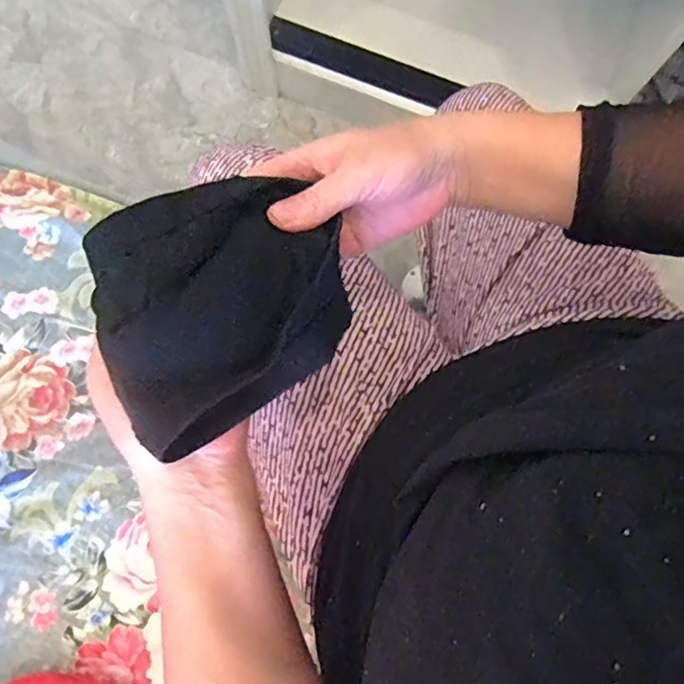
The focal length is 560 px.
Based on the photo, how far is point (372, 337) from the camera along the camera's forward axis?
1.446ft

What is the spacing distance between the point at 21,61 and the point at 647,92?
1151 millimetres

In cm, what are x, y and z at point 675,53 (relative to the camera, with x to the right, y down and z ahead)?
(49.2, -42.5, 82.9)

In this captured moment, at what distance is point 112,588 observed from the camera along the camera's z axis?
1.492 ft

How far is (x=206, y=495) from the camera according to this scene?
0.934ft

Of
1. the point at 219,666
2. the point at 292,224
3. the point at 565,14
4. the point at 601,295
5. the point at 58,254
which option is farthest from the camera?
the point at 565,14

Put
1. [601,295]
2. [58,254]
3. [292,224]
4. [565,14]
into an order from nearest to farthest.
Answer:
[292,224], [601,295], [58,254], [565,14]

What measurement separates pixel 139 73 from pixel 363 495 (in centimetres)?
105.3

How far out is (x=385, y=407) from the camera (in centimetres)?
41.0

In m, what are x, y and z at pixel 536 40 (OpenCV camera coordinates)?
(0.355, -0.549, 1.023)

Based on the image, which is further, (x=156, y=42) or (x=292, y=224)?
(x=156, y=42)

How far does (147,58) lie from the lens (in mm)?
1098

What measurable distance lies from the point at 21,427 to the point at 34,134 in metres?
0.797

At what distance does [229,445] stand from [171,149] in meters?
0.915

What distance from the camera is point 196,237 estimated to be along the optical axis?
27.9 centimetres

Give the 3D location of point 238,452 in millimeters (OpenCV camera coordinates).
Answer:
(-55, 59, 298)

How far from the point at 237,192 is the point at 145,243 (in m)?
0.057

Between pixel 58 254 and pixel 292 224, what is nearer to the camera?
pixel 292 224

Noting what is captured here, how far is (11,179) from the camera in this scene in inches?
21.18

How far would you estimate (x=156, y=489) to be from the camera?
0.930 ft

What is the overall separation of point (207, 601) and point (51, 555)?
256 mm

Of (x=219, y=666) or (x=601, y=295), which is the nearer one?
(x=219, y=666)

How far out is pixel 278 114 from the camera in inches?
43.05
